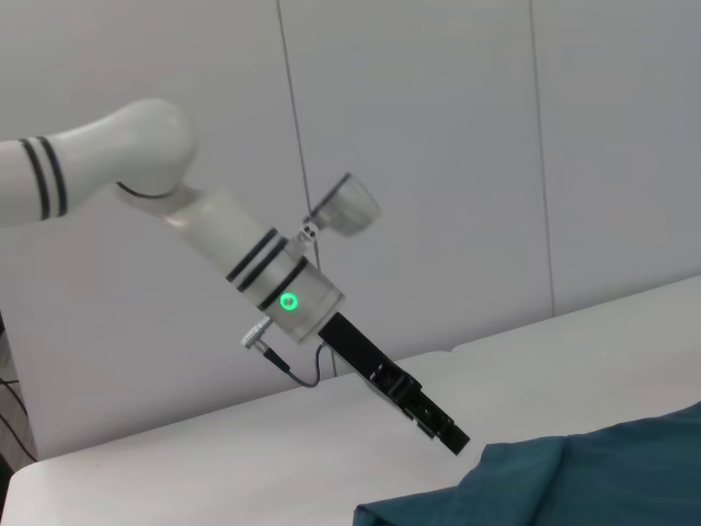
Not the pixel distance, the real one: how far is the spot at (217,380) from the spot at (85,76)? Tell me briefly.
Straight line: 15.9 inches.
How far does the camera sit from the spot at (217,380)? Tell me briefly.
Close to 34.5 inches.
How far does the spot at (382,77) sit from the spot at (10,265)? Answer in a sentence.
I get 19.6 inches.
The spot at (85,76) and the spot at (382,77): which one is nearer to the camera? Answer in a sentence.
That's the spot at (85,76).
